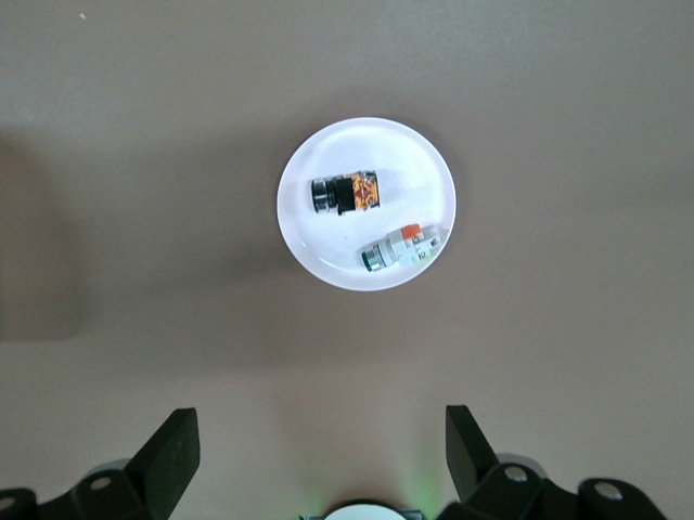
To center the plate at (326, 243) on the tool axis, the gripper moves 1 cm left and 4 cm up.
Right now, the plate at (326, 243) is 31 cm from the gripper tips.
